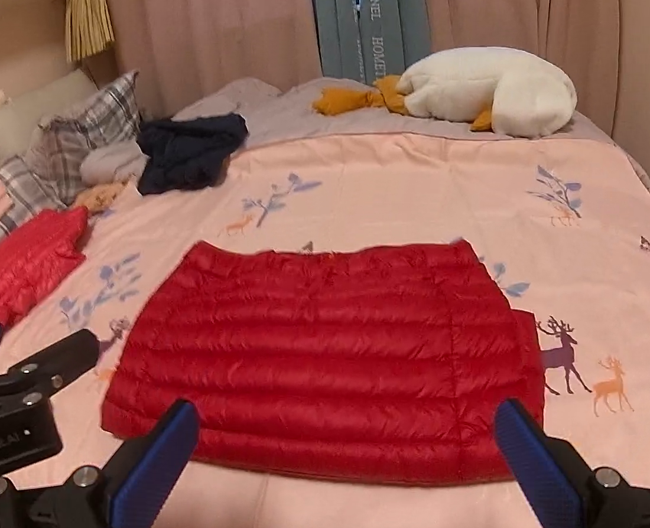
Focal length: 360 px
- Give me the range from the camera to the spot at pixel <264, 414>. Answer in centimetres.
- 27.2 cm
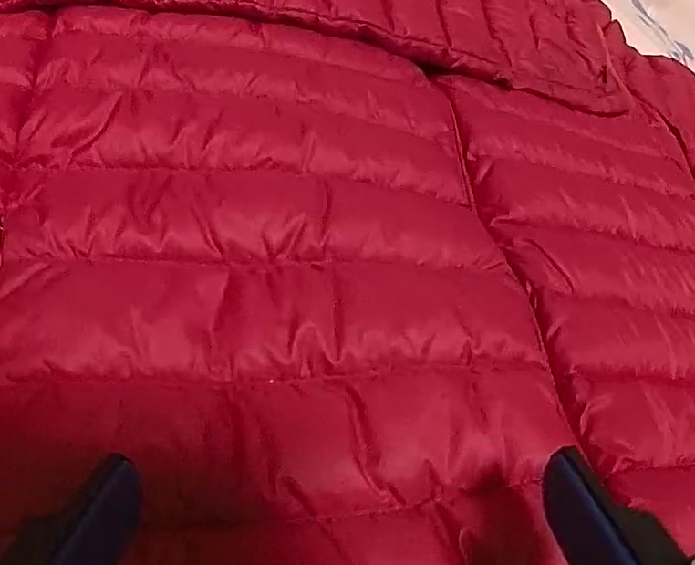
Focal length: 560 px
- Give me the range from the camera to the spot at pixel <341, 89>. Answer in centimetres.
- 20.0 cm
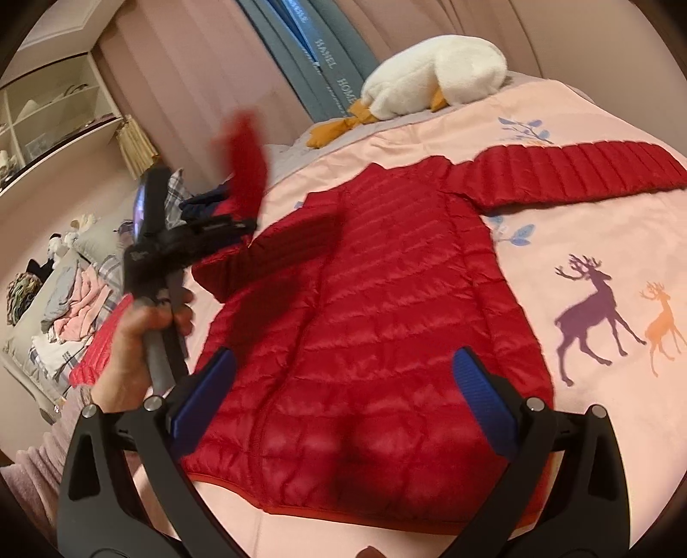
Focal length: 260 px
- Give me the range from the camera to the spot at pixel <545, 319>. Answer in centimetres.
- 16.4 cm
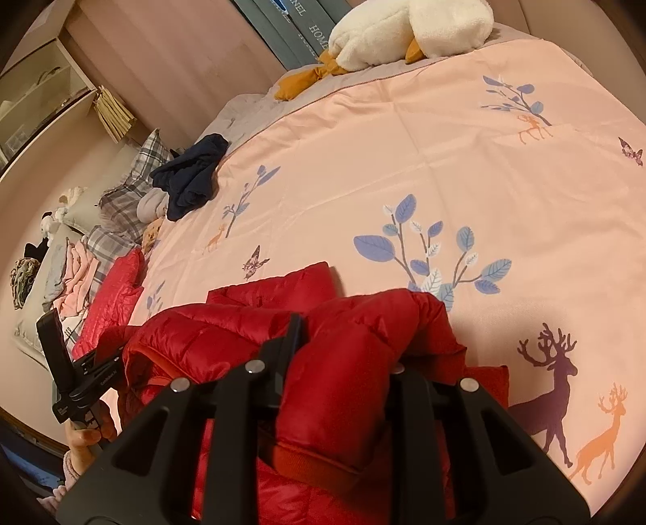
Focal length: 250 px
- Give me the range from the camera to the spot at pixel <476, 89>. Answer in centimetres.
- 32.8 cm
